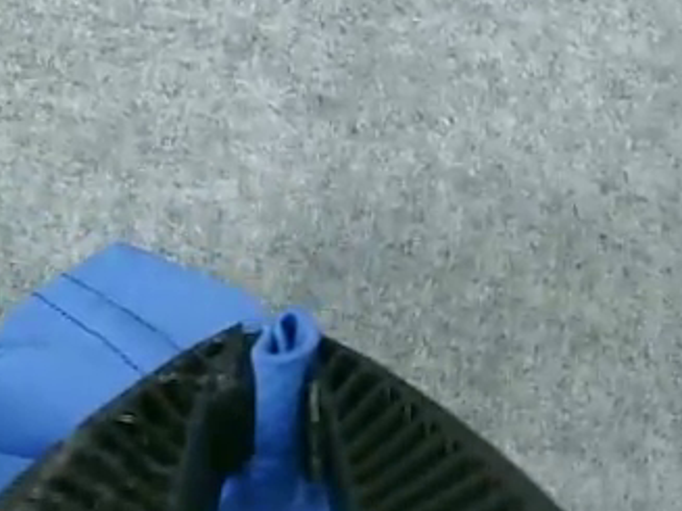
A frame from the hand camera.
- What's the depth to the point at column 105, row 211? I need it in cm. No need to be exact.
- 28 centimeters.
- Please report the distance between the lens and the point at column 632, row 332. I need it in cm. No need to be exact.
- 31 centimeters.
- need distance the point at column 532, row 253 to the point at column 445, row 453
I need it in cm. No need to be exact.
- 21 centimeters.
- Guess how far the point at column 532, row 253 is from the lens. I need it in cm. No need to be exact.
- 31 centimeters.
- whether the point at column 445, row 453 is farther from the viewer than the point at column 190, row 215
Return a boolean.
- False
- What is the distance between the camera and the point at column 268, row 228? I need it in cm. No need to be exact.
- 29 centimeters.
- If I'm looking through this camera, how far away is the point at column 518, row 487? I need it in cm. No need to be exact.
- 10 centimeters.
